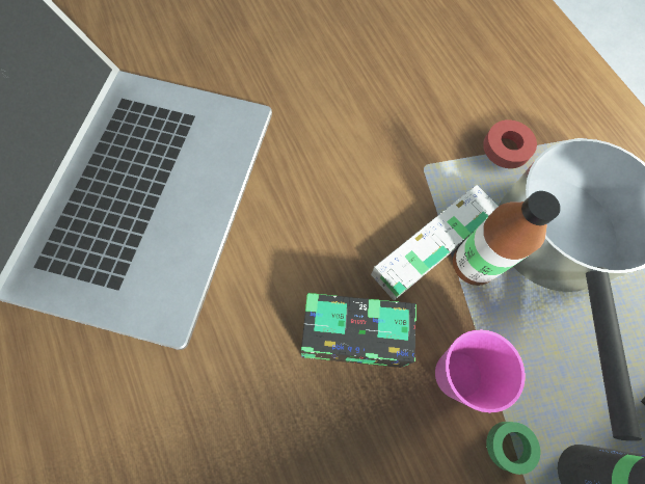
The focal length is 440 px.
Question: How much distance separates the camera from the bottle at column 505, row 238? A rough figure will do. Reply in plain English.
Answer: Looks like 436 millimetres.

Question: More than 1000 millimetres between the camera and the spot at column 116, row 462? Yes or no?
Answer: No.

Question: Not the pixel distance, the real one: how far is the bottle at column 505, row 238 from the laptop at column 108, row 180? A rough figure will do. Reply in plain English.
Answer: 497 millimetres or so.

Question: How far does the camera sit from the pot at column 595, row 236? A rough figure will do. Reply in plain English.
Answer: 582 millimetres, roughly.

